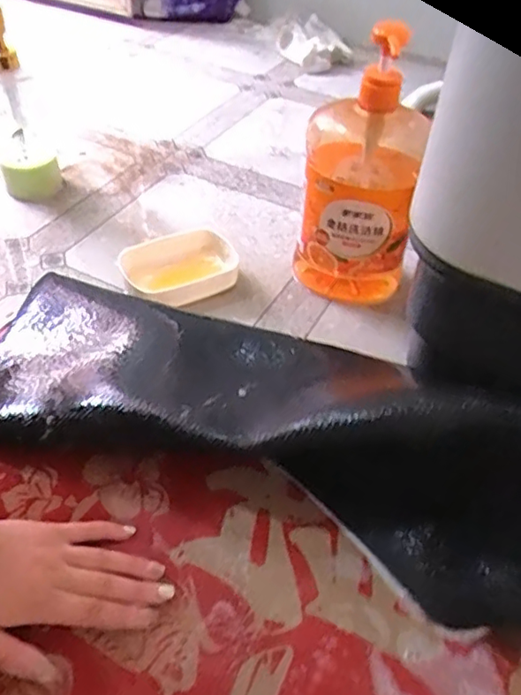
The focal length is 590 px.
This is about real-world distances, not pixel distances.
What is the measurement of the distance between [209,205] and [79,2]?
724mm

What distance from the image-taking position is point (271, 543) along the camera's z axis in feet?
1.47

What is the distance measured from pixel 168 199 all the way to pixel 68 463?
42.7cm

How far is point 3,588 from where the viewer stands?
0.38 meters

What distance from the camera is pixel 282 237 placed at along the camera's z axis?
2.407 feet

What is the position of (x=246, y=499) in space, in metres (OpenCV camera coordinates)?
(-0.011, 0.123, 0.478)

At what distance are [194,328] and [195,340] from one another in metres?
0.01

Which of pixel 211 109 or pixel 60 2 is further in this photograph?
pixel 60 2

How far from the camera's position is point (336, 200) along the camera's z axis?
0.59 m

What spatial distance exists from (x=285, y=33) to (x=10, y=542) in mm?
1150

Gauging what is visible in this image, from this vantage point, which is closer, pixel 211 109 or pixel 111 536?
pixel 111 536

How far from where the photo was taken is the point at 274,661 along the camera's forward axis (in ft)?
1.27

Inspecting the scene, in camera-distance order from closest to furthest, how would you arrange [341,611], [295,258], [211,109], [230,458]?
1. [341,611]
2. [230,458]
3. [295,258]
4. [211,109]

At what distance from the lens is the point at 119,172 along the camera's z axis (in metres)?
0.83

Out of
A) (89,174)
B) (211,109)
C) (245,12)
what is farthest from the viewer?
(245,12)

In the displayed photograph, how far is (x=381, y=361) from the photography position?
50.6cm

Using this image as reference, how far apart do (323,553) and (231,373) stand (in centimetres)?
19.2

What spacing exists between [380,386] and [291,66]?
0.88 metres

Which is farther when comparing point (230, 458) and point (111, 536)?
point (230, 458)

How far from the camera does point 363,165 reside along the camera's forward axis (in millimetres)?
603

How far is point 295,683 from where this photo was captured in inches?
14.99

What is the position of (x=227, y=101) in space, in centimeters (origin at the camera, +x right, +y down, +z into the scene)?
(-5.7, -42.1, 101.8)

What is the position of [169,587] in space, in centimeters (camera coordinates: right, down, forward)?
(-6.4, 17.0, 41.6)
